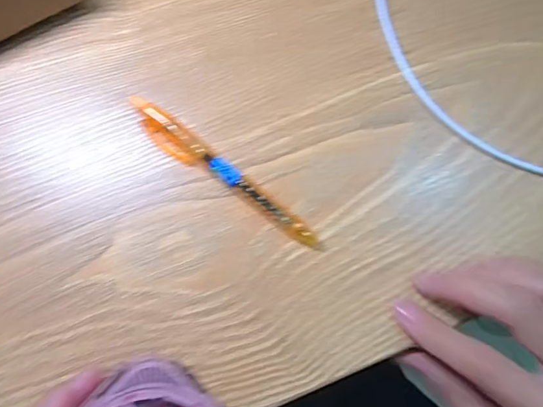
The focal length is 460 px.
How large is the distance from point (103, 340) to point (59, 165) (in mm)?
107

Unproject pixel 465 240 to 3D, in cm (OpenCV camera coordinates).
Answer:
(10.9, 2.1, 27.7)

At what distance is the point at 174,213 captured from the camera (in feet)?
0.876

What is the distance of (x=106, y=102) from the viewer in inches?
10.98

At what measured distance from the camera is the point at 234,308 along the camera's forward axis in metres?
0.256

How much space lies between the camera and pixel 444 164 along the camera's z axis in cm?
28.7

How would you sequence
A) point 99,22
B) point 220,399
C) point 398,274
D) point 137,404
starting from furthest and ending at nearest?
point 99,22 > point 398,274 > point 220,399 > point 137,404

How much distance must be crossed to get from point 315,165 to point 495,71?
0.139 meters

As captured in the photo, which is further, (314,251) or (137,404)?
(314,251)

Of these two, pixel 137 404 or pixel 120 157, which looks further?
pixel 120 157

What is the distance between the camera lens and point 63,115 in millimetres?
274

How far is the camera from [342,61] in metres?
0.301

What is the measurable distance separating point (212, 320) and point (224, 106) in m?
0.129

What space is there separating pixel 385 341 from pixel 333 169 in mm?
100

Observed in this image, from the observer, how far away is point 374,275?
0.873 ft

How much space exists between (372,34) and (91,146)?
0.646ft

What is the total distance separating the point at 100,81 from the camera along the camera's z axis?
28.2 centimetres

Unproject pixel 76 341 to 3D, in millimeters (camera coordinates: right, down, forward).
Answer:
(-105, 74, 241)

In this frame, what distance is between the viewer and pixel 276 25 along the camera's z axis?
305 mm

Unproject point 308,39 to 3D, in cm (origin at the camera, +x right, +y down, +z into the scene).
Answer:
(2.4, -10.9, 30.4)

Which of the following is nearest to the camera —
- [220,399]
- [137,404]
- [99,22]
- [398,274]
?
[137,404]

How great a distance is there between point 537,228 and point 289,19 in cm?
19.8

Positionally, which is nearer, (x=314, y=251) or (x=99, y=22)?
(x=314, y=251)
